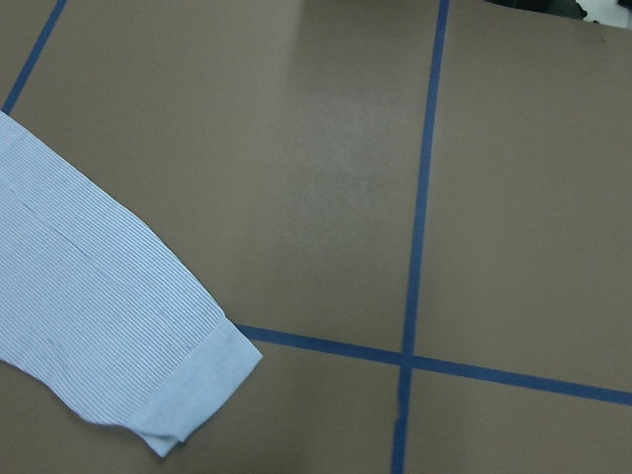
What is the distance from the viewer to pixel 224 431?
344 mm

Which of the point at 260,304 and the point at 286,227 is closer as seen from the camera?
the point at 260,304

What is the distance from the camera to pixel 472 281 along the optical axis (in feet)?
1.29

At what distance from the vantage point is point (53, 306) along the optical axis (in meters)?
0.37

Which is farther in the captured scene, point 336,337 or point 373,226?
point 373,226

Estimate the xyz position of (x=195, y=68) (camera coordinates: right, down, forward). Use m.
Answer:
(-0.123, -0.168, 0.458)

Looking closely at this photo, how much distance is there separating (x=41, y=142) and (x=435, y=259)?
37.4cm

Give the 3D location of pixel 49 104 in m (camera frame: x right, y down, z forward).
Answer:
(-0.256, -0.126, 0.436)

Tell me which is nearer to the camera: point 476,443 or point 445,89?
point 476,443

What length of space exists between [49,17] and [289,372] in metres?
0.44

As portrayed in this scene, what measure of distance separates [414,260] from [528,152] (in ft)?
0.54

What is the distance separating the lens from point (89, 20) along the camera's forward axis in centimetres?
47.4

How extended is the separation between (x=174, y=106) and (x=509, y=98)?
33.4 centimetres

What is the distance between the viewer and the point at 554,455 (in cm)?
34.8

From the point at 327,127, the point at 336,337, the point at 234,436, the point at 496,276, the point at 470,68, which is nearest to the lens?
the point at 234,436

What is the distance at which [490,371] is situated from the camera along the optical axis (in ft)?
1.20

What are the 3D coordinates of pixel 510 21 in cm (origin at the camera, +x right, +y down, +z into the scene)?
(21.2, -23.5, 50.0)

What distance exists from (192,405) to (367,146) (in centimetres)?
27.2

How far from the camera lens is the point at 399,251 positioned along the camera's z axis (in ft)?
1.31

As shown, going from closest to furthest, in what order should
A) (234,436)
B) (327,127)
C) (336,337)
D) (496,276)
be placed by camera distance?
(234,436)
(336,337)
(496,276)
(327,127)

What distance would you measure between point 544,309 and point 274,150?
0.28 m

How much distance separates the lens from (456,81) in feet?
1.53

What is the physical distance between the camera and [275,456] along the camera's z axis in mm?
338
